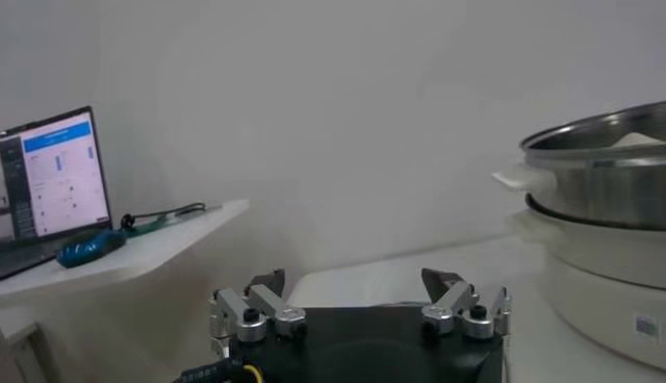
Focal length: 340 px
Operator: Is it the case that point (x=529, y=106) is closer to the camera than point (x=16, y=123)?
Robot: Yep.
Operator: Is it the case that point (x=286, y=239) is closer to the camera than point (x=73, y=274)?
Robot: Nope.
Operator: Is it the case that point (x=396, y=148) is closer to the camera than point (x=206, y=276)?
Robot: Yep.
